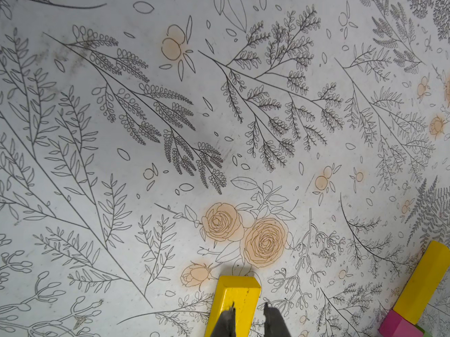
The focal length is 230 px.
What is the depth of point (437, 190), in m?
0.258
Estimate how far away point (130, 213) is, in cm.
13.9
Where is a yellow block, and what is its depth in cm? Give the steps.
Pixel: (425, 279)
Opposite edges: (403, 317), (445, 245)
Size in the image = √((445 - 403)² + (317 - 245)²) = 83 px
True size ≈ 9.0 cm
Depth = focal length × true size / size in the image = 230 × 9.0 / 83 = 24.9 cm
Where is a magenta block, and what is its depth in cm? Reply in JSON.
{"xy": [397, 329], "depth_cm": 26.0}
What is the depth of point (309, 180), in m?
0.186
